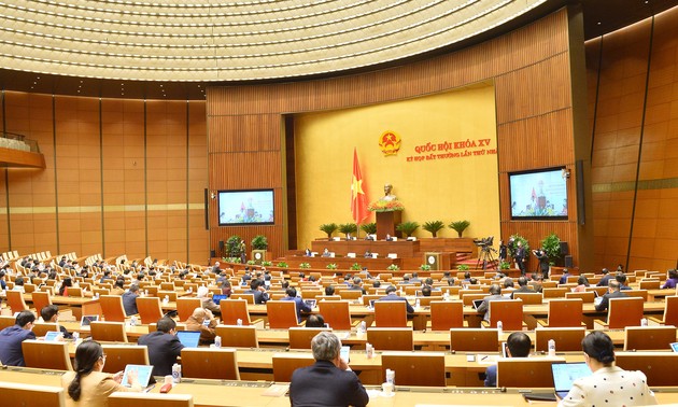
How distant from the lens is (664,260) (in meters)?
15.4

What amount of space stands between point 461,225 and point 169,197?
14.1 m

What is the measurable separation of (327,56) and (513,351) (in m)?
18.6

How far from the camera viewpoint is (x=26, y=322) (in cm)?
532

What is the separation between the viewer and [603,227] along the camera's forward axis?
17.8m

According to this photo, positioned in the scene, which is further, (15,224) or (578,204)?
(15,224)

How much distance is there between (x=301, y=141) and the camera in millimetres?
24891

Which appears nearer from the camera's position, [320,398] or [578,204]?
[320,398]

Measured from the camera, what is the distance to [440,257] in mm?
17031

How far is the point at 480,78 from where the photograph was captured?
1867 centimetres

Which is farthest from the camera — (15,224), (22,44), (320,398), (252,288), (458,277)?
(15,224)

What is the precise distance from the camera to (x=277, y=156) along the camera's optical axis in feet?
76.4

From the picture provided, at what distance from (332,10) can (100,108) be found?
12.8 metres

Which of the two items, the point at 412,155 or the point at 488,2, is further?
the point at 412,155

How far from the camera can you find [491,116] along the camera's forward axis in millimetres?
19844

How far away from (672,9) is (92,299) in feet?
56.9

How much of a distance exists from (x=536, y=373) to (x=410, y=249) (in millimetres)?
14797

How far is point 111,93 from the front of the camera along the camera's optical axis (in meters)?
24.3

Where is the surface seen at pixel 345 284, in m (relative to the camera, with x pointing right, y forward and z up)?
(0.15, 11.47, -1.73)

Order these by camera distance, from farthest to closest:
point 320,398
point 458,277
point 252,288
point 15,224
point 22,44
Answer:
point 15,224, point 22,44, point 458,277, point 252,288, point 320,398

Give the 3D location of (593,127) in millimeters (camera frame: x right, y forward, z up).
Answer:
(8695, 18391, 2592)

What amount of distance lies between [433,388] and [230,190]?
20.4 m

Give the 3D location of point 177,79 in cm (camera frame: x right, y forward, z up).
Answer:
(-672, 2234, 516)
